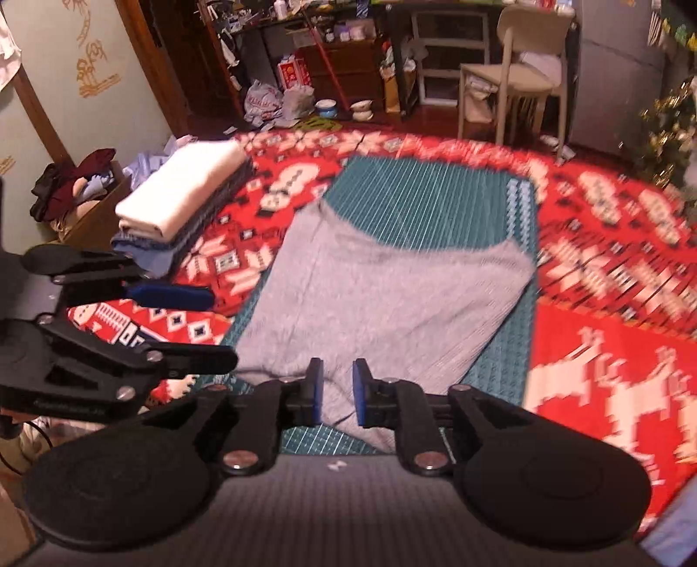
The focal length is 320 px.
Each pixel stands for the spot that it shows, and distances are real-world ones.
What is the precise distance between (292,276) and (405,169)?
0.26 metres

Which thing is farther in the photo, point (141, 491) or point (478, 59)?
point (478, 59)

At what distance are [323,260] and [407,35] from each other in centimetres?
186.6

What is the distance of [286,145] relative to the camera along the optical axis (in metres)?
0.59

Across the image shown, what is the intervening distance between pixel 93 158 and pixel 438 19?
6.381 ft

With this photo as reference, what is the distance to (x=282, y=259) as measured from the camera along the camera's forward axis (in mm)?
358

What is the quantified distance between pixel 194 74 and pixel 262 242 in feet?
8.75

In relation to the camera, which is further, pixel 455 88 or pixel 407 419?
pixel 455 88

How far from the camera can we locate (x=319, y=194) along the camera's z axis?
46.0 centimetres

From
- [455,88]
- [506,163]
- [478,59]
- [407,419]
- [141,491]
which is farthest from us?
[455,88]

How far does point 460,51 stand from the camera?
143.3 cm

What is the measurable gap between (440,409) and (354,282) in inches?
9.57

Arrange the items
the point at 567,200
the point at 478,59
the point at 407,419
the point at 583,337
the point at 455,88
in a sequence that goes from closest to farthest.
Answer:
the point at 407,419
the point at 583,337
the point at 567,200
the point at 478,59
the point at 455,88

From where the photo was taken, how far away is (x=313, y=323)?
29.9 centimetres

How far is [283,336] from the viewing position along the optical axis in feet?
0.97

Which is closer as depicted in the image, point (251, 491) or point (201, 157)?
point (251, 491)

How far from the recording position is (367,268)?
32.8 cm

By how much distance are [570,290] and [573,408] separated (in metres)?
0.13

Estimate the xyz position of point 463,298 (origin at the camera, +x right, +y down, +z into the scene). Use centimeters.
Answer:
(11.6, 1.1, 27.9)

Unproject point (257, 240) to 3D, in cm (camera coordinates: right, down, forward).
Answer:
(-10.4, -6.2, 42.2)

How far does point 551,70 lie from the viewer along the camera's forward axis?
1.03 metres

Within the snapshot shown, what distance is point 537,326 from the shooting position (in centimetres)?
26.6

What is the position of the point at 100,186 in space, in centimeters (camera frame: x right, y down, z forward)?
(-97.8, -41.7, 103.5)
